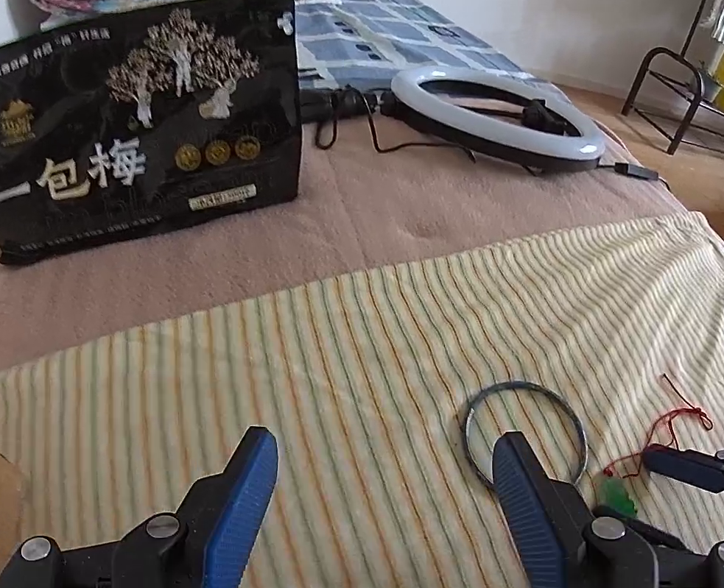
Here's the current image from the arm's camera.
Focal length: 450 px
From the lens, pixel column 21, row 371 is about 7.8 inches away.
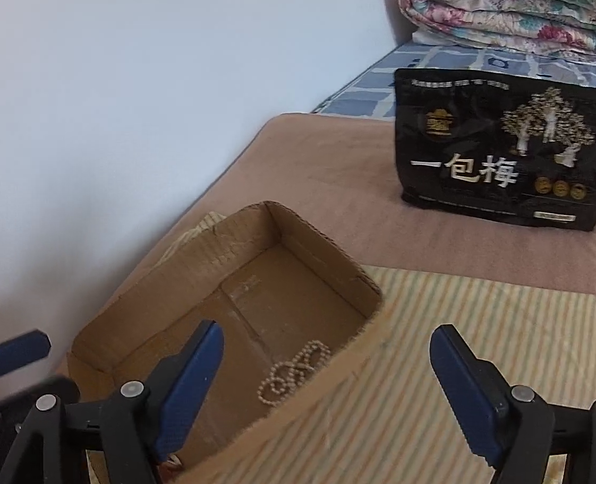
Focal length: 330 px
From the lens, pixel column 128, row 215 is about 16.0 inches away.
